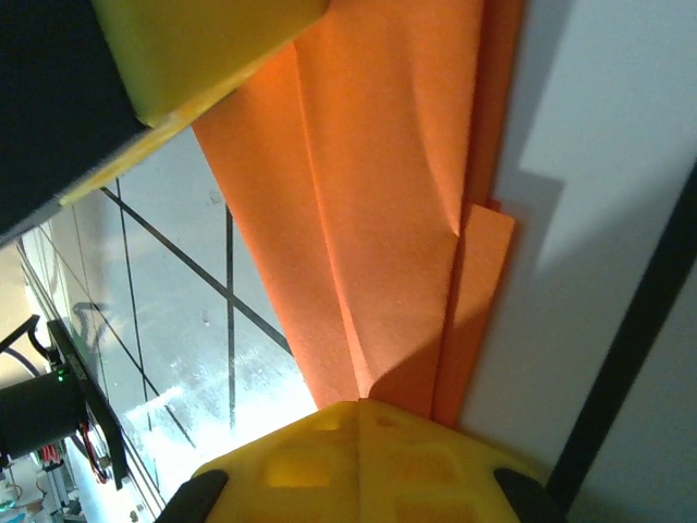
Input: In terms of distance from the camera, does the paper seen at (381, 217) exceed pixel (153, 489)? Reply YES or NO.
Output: NO
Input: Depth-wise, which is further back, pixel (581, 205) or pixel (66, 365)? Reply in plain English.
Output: Comparing pixel (581, 205) with pixel (66, 365), the object at greater depth is pixel (66, 365).
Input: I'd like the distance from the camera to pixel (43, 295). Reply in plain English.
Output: Looking through the camera, pixel (43, 295) is about 511 mm away.
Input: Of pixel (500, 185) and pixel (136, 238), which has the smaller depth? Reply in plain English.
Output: Comparing pixel (500, 185) and pixel (136, 238), the smaller distance from the camera belongs to pixel (500, 185).
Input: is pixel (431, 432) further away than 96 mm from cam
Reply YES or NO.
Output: NO
